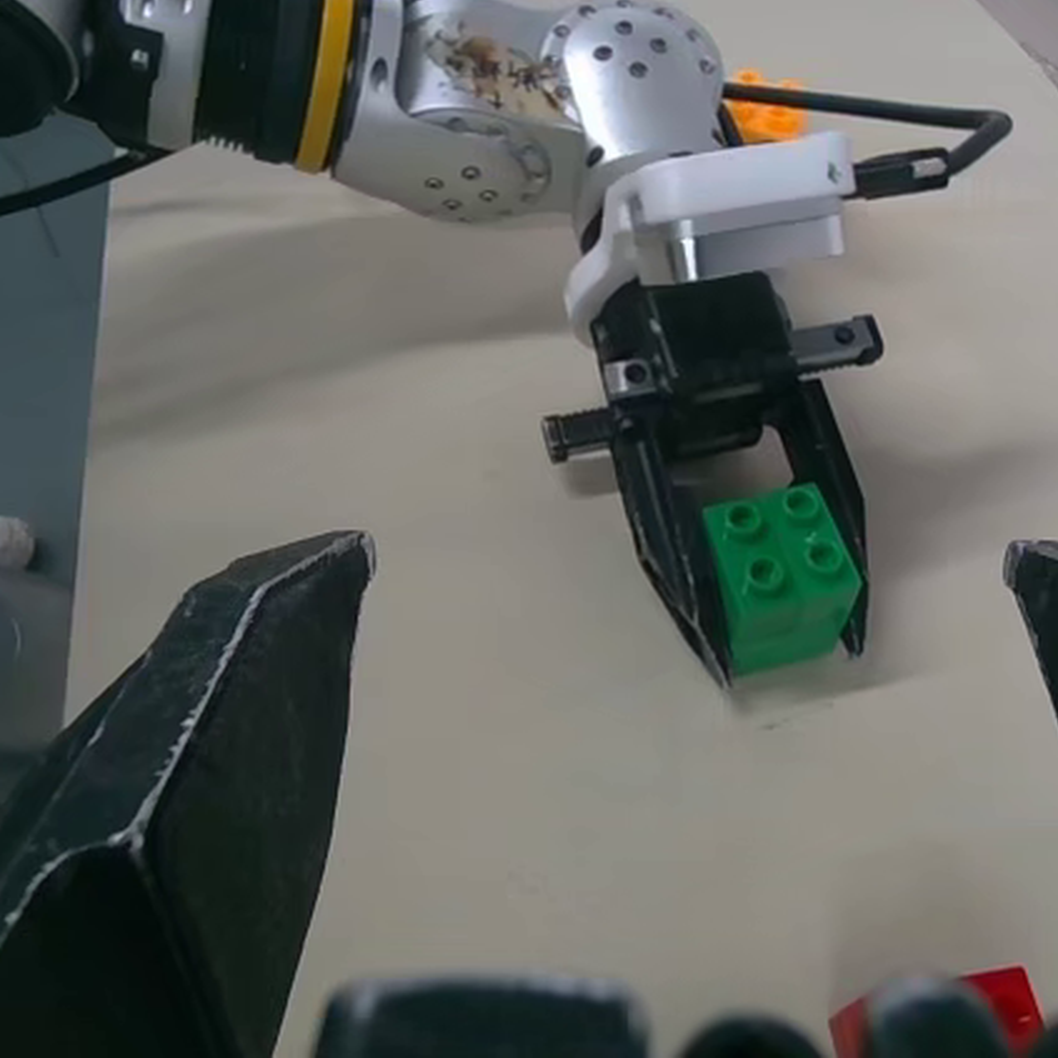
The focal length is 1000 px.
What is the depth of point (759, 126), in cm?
34.3
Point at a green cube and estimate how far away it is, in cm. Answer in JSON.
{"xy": [786, 569], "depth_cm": 23.4}
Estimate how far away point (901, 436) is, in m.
0.303
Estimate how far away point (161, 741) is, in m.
0.062
